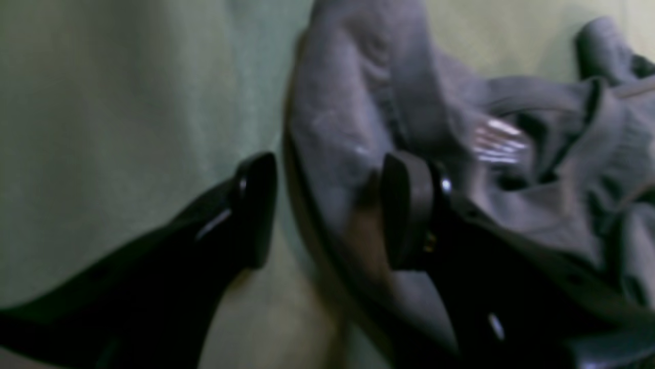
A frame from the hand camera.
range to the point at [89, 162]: 10.1 centimeters
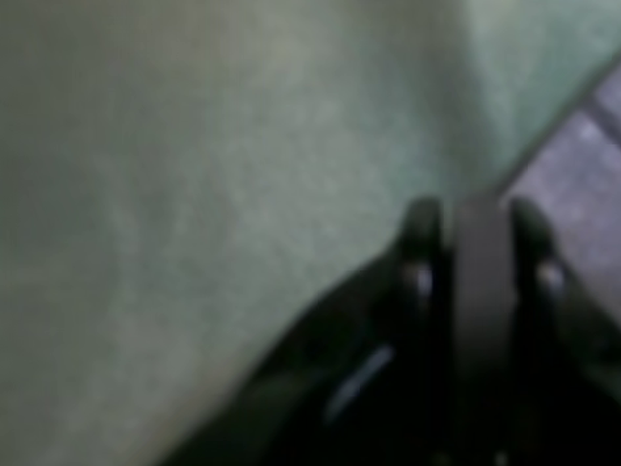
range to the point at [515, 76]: 16.4 centimeters
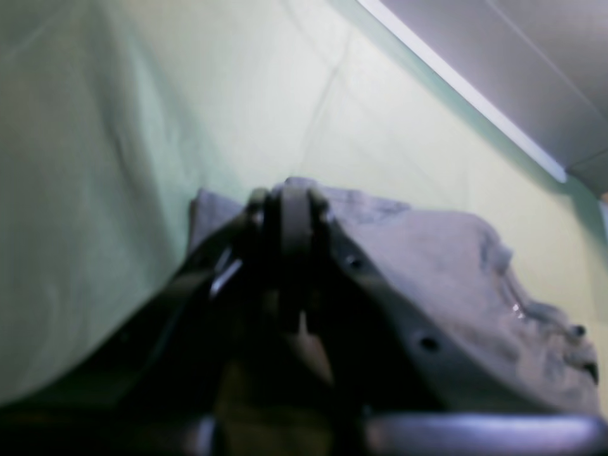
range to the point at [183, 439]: 3.9 centimeters
